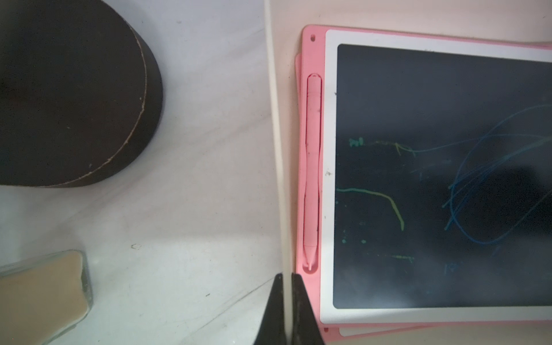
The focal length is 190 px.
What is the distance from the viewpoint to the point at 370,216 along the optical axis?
123 millimetres

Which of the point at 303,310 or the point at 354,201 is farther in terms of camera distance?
the point at 354,201

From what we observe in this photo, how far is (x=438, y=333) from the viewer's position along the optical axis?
0.125 m

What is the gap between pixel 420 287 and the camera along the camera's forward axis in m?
0.126

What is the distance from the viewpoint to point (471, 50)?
0.134m

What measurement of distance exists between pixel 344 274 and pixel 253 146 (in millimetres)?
100

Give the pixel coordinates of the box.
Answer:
(279, 149)

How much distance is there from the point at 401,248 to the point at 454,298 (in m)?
0.049

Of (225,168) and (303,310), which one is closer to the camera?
(303,310)

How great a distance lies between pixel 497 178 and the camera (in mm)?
131

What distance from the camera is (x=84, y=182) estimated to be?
0.396ft

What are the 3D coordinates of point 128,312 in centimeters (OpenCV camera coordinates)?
(-10.4, 8.7, 12.8)

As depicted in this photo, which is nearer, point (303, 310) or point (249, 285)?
point (303, 310)

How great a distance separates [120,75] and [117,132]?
3.3 centimetres

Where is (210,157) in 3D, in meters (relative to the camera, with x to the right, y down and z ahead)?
(-0.052, -0.010, 0.137)

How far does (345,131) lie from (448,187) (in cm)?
7.8

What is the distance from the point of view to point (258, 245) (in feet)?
0.448

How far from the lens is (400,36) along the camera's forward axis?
132 millimetres
